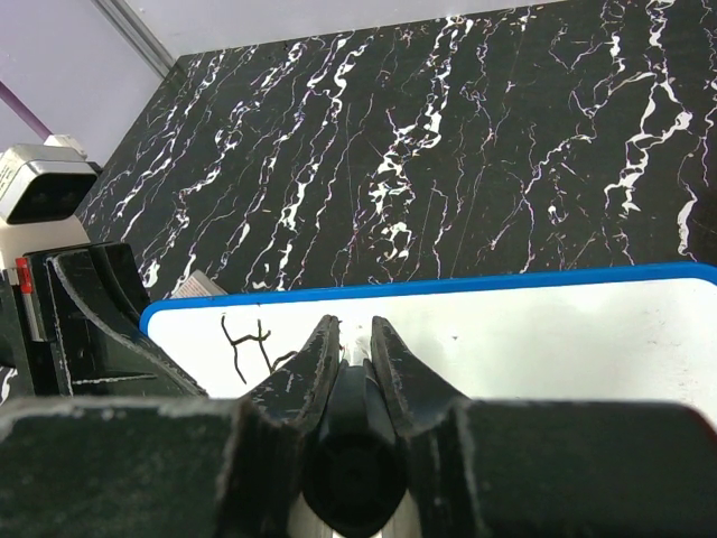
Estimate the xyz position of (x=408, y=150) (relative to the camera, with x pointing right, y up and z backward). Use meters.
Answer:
(0.048, 0.129, -0.460)

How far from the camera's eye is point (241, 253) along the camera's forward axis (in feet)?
1.571

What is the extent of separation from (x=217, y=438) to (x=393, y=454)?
0.127 ft

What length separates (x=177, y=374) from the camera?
25.5 cm

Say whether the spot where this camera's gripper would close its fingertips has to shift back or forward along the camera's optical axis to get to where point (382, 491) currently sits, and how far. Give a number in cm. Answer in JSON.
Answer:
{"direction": "back", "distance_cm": 8.3}

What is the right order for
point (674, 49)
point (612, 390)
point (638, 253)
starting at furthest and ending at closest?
point (674, 49), point (638, 253), point (612, 390)

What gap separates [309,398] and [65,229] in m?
0.273

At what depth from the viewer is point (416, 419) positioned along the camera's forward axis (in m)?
0.066

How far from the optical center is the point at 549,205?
0.370 m

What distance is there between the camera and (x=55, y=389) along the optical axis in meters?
0.258

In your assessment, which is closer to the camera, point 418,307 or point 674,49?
point 418,307

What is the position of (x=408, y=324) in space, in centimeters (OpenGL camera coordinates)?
(2.1, -2.4, -20.7)

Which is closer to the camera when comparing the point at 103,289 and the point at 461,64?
the point at 103,289

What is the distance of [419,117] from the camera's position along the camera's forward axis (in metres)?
0.478

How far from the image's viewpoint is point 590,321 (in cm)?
18.0

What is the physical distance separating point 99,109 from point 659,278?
0.803 metres

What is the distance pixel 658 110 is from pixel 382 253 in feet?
0.884

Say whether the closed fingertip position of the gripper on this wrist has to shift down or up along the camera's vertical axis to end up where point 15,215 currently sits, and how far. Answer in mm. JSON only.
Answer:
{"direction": "up", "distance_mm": 52}

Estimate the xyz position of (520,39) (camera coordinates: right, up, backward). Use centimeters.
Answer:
(17.4, 25.8, -47.9)

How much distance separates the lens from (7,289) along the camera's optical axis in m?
0.244

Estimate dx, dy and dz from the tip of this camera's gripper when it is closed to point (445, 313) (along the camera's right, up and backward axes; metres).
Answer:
(0.039, 0.001, -0.051)

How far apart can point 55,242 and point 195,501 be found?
30.5cm

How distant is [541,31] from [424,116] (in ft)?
0.517

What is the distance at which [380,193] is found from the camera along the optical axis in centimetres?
44.7

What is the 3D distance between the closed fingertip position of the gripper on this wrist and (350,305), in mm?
66

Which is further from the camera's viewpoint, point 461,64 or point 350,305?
point 461,64

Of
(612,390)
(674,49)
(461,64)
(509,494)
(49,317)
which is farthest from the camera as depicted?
(461,64)
